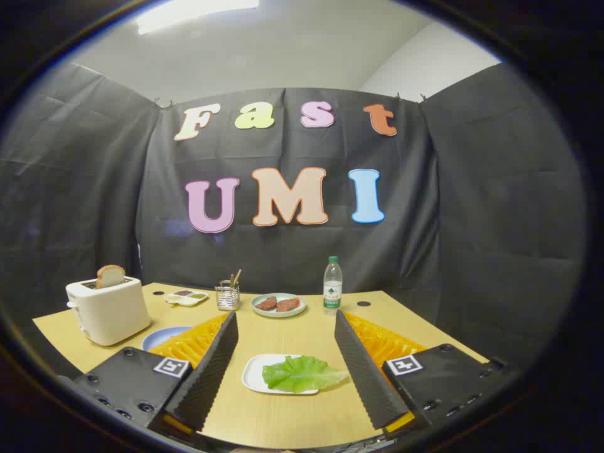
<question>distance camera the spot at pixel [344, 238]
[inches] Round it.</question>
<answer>40 in</answer>
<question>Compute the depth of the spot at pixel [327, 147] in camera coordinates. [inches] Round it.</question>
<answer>40 in</answer>
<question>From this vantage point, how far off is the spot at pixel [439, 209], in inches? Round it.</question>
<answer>38 in</answer>
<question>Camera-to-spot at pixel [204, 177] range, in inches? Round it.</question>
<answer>39 in</answer>
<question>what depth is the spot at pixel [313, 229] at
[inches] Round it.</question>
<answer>40 in</answer>
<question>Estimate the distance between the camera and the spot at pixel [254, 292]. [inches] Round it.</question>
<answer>39 in</answer>
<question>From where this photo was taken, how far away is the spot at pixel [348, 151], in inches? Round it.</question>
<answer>40 in</answer>
